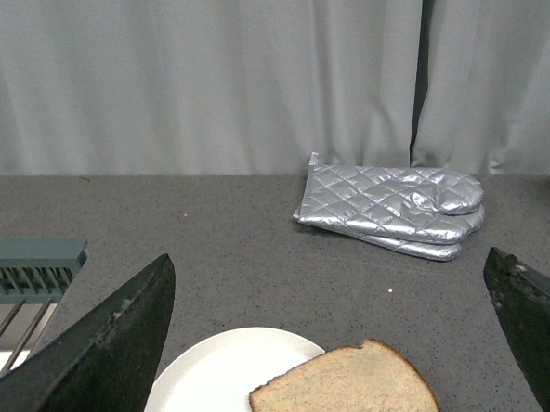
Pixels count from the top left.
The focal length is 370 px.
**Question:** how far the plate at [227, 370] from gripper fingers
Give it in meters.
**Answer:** 0.294 m.

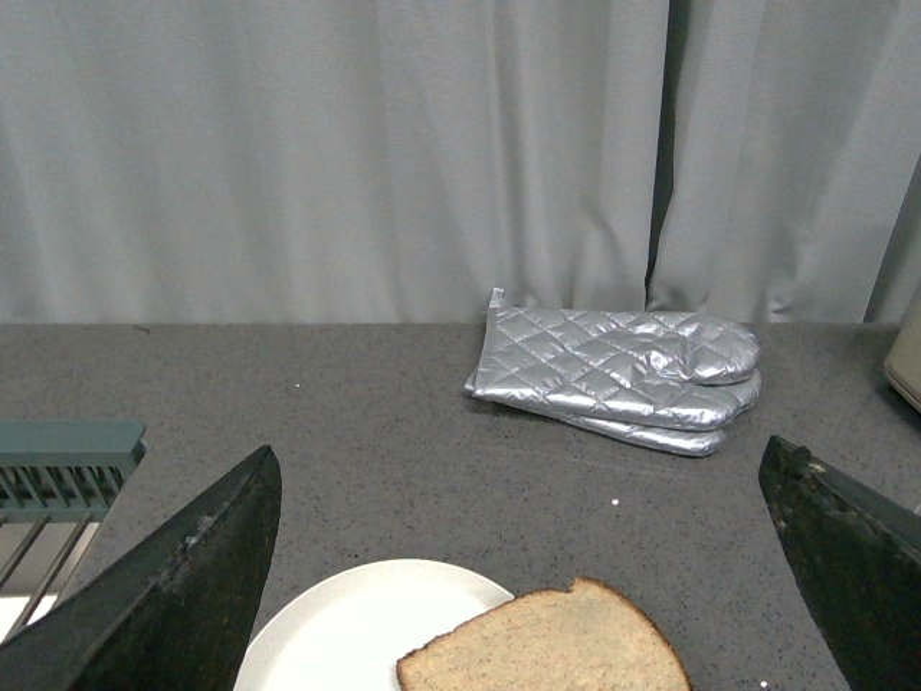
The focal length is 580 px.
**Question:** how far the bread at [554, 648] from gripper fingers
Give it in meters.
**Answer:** 0.254 m.

